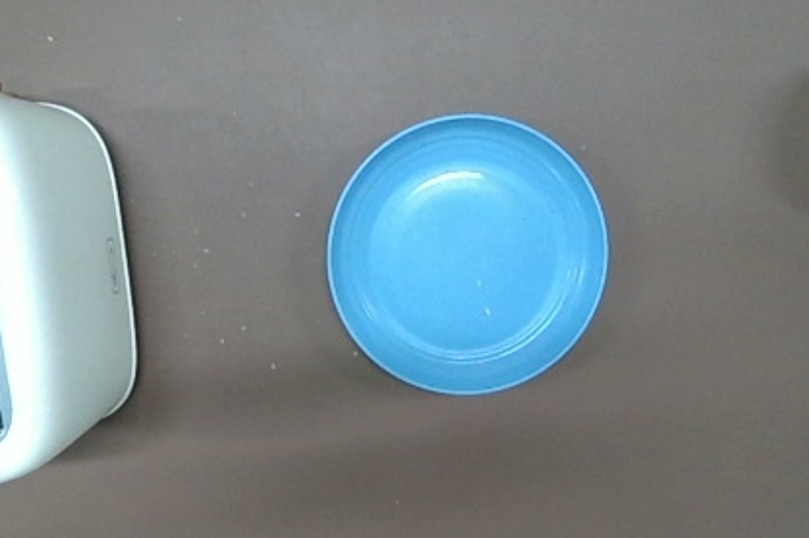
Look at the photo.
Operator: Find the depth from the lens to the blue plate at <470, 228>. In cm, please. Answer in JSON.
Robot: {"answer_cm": 55.3}
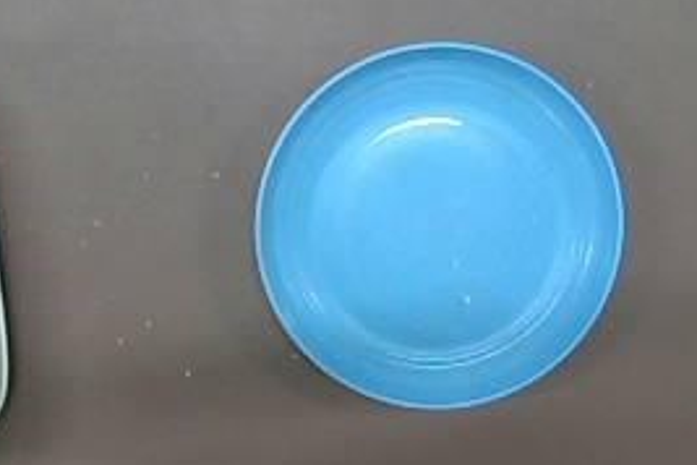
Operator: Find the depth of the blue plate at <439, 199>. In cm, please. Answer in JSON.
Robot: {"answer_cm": 56.1}
